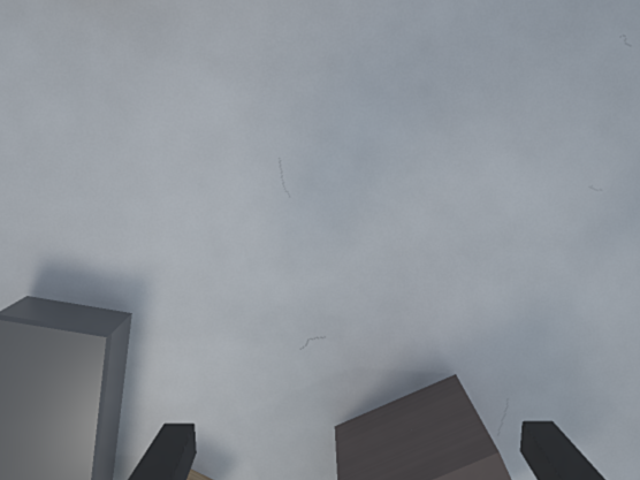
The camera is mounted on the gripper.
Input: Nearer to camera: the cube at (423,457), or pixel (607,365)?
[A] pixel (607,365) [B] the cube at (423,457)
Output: [B]
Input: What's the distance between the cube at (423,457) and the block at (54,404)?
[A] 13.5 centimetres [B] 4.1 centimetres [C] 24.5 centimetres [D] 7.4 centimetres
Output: [A]
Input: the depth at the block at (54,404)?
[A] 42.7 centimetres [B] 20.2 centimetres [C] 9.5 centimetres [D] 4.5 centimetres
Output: [B]
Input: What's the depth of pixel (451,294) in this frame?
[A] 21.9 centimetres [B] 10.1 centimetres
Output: [A]
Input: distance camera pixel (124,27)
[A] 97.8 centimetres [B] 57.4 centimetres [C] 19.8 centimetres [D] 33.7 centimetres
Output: [C]
